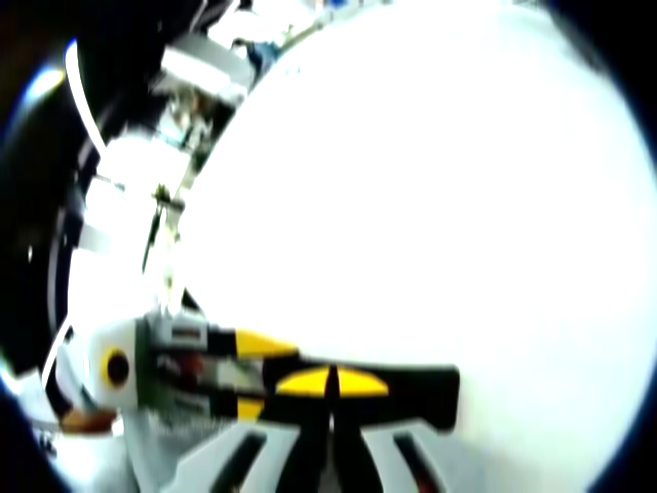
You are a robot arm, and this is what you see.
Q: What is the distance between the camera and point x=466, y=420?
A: 85 millimetres
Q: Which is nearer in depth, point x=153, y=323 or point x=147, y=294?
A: point x=153, y=323
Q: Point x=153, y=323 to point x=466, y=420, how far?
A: 208 millimetres
